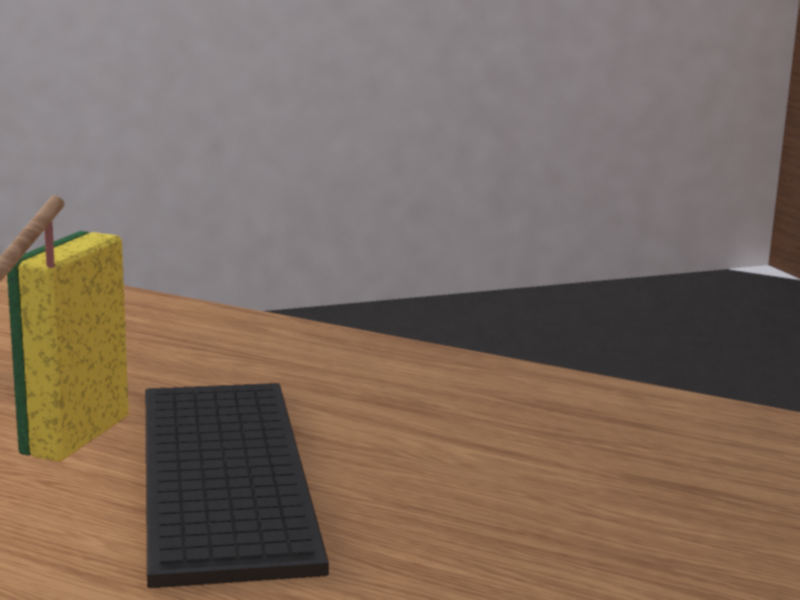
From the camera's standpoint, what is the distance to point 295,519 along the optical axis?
100.4 cm

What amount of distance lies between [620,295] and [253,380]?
3439 millimetres

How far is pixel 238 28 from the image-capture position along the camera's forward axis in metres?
4.051

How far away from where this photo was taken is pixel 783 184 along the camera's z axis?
194.44 inches

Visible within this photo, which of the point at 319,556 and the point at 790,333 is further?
the point at 790,333

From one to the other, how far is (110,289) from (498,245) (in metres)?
4.002

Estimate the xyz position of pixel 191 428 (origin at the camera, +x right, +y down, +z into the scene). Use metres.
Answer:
(-0.185, 0.114, 1.164)

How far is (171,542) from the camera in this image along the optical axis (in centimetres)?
96.3

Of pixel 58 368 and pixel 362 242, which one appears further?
pixel 362 242

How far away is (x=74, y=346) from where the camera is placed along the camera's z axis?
2.027ft

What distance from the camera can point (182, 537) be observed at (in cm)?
97.7

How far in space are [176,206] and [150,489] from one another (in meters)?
3.166

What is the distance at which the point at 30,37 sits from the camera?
3.837 metres

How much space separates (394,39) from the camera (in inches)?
167.17

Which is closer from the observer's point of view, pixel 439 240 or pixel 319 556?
pixel 319 556

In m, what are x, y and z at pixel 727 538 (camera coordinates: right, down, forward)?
(0.257, 0.187, 1.030)

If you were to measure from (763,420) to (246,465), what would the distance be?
0.506m
